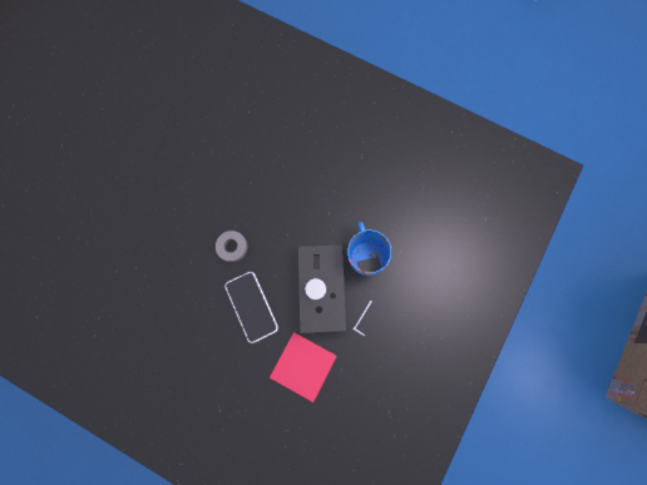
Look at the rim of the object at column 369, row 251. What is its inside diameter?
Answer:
88 millimeters
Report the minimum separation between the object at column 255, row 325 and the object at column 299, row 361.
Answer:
35 millimeters
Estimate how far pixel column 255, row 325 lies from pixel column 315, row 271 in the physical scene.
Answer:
180 millimeters
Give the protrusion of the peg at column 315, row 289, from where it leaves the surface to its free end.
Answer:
18 millimeters
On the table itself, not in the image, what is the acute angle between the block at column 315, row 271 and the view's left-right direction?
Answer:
88°
